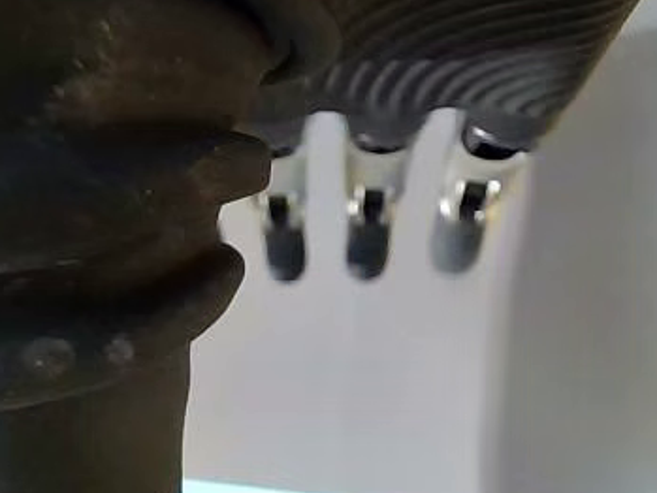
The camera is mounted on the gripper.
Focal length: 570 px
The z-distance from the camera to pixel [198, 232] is 3 inches.
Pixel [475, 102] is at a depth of 4 inches.
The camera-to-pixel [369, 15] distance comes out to 3 inches.
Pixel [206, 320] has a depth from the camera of 3 inches.
